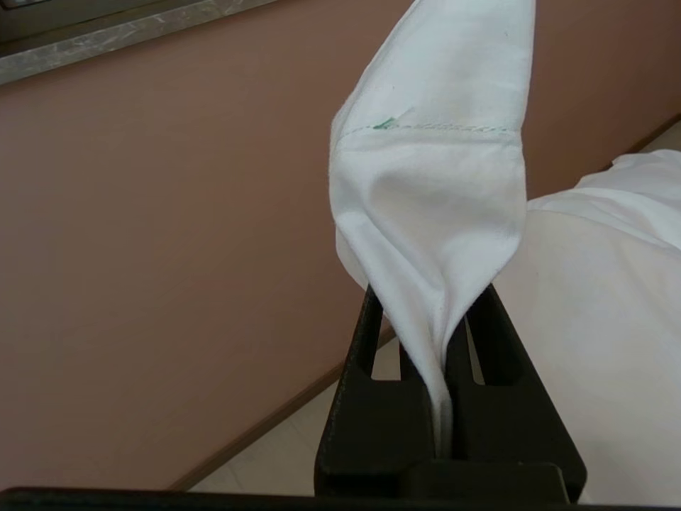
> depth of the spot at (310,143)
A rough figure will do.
1151 mm
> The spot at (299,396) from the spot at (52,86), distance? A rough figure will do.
934 mm
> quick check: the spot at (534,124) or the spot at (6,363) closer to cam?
the spot at (6,363)
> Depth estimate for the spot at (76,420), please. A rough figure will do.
1051 mm
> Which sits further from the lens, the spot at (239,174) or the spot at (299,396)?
the spot at (299,396)
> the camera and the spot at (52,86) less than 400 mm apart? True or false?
false
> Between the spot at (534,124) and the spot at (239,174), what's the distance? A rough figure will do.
1101 mm
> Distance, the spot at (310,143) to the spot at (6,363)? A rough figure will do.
781 mm
